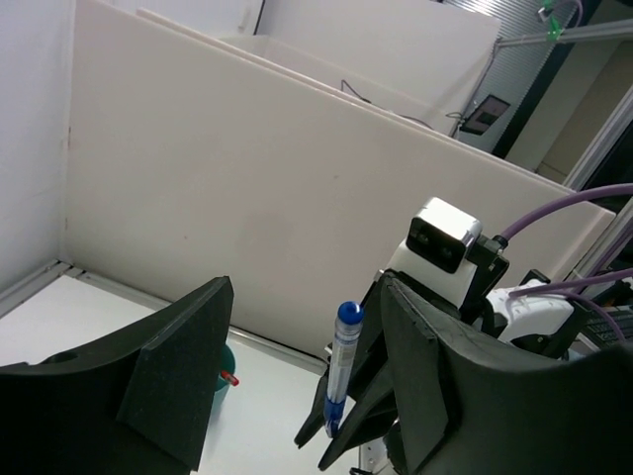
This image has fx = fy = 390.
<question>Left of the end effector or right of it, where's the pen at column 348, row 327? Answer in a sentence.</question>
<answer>Horizontally, the pen at column 348, row 327 is offset from the gripper to the right.</answer>
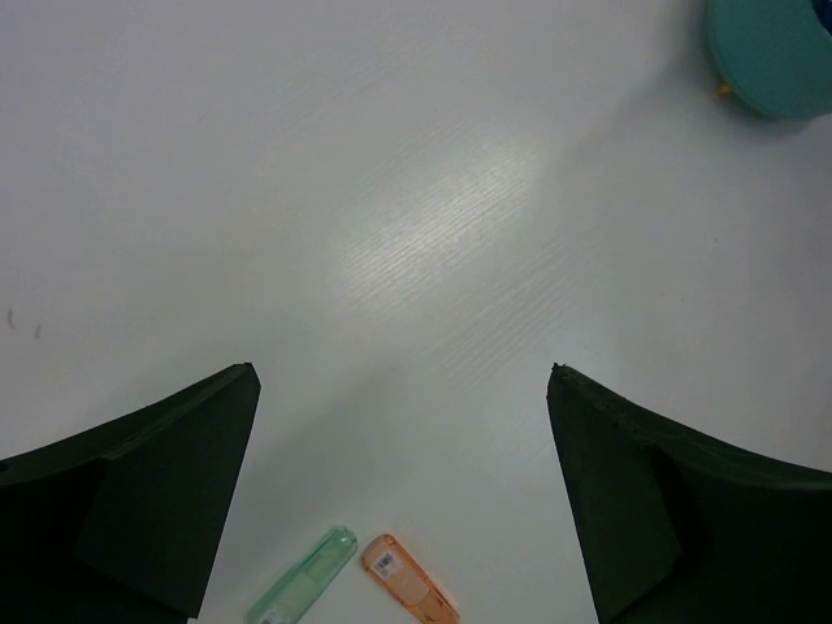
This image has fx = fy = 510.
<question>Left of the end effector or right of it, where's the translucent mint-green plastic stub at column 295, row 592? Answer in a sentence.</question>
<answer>Horizontally, the translucent mint-green plastic stub at column 295, row 592 is offset from the gripper to the left.</answer>
